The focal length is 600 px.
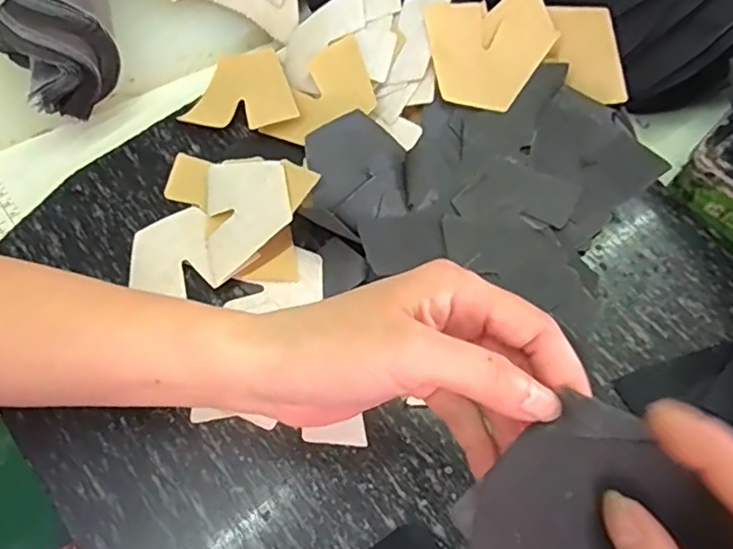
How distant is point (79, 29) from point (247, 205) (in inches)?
6.45

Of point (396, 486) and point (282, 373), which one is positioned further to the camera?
point (396, 486)

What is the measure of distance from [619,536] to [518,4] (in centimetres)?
31.6

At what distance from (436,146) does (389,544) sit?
0.23 m

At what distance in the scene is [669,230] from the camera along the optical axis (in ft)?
1.26

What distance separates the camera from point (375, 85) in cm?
39.3

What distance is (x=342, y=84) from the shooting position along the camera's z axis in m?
0.39

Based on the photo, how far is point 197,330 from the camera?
22.1cm

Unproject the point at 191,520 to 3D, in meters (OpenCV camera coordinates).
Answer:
(-0.091, 0.128, 0.292)

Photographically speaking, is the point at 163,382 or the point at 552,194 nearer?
the point at 163,382

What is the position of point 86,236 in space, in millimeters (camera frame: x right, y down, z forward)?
(-179, -24, 364)

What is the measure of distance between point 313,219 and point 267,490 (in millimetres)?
154

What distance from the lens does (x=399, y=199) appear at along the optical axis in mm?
360

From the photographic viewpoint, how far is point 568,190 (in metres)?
0.38

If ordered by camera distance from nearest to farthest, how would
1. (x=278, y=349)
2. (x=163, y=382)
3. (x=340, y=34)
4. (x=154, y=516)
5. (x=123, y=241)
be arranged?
(x=278, y=349), (x=163, y=382), (x=154, y=516), (x=123, y=241), (x=340, y=34)

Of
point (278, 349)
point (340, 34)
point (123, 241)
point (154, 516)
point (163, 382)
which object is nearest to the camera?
point (278, 349)

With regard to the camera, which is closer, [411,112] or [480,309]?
[480,309]

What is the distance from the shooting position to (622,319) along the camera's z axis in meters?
0.36

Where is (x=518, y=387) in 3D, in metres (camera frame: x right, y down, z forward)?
(0.050, 0.039, 0.206)

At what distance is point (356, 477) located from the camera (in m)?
0.31

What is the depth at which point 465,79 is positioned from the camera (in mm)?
392

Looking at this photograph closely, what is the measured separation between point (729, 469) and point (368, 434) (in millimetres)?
173

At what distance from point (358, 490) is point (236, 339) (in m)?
0.13
